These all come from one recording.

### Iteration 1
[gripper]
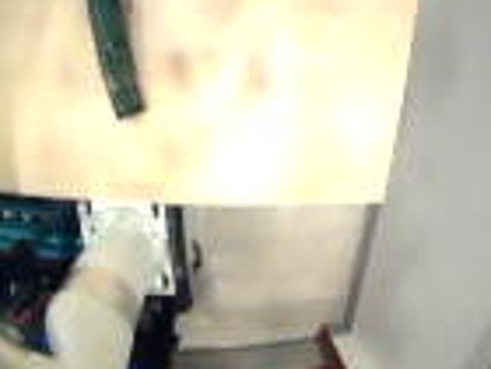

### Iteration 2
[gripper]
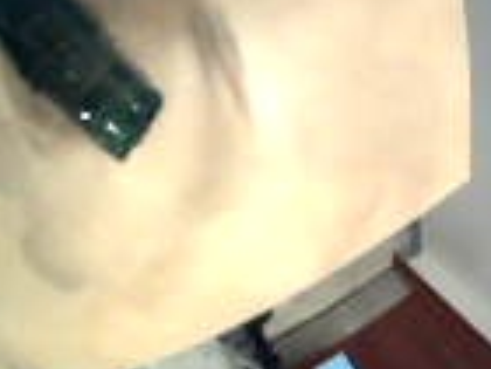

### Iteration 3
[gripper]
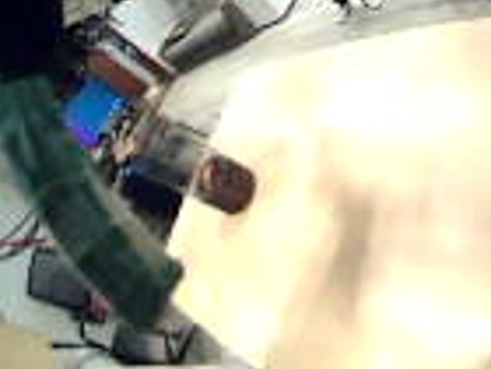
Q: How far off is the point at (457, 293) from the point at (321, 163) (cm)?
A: 33.7 centimetres
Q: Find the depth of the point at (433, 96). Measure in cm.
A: 36.5 centimetres
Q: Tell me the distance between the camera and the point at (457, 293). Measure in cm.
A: 25.1 centimetres
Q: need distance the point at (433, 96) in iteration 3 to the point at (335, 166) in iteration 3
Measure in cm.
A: 22.8 centimetres
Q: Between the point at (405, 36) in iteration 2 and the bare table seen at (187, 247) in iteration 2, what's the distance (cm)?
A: 19.9 centimetres
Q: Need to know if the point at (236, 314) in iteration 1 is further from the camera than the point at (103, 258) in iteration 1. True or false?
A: true
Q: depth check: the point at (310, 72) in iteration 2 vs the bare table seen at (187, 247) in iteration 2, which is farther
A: the bare table seen at (187, 247) in iteration 2
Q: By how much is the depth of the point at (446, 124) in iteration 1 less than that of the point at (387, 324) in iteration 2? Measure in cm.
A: 59.5 centimetres
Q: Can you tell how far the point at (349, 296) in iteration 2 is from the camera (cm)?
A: 152.6 centimetres
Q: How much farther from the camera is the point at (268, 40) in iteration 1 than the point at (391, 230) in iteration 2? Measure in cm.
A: 6.9 centimetres
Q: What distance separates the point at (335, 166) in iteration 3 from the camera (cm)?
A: 47.7 centimetres
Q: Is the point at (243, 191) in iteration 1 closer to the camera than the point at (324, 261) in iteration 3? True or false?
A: true
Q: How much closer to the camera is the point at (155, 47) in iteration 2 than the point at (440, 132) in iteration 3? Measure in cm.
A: 21.8 centimetres
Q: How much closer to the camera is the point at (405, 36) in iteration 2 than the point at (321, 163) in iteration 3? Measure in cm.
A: 37.2 centimetres
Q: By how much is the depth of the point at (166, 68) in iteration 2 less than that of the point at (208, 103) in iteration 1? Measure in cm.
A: 18.4 centimetres
